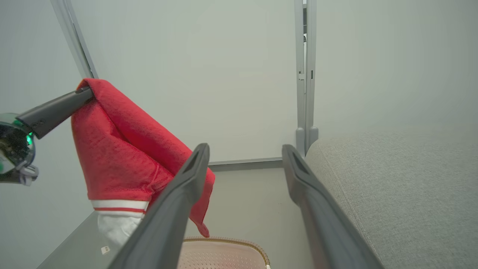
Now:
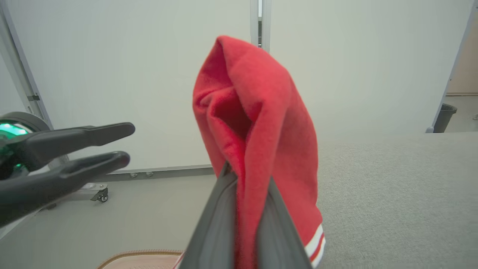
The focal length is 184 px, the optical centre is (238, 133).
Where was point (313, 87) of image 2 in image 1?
[367, 73]
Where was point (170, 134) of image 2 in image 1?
[217, 130]
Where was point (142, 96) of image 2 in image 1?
[191, 95]
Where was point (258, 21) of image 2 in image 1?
[303, 8]
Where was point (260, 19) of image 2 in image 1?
[304, 6]
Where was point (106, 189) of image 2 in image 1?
hidden
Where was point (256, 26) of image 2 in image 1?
[301, 14]
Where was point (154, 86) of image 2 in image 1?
[202, 85]
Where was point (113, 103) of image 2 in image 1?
[167, 103]
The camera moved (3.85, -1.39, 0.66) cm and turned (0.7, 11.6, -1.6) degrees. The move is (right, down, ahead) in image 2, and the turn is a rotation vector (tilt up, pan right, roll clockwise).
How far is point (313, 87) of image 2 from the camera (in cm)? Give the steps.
In image 1: (367, 73)
Lens distortion: small
With the camera's turn undone = (367, 73) rotated by (-0.7, -11.6, 1.6) degrees = (319, 85)
Shift in x = 319 - 313 = 6 px, too small to triangulate
Estimated depth: about 86.3 cm
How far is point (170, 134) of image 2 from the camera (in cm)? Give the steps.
In image 1: (217, 130)
Lens distortion: small
With the camera's turn undone = (217, 130) rotated by (-0.7, -11.6, 1.6) degrees = (178, 131)
Shift in x = 178 - 170 = 8 px, too small to triangulate
Estimated depth: about 90.8 cm
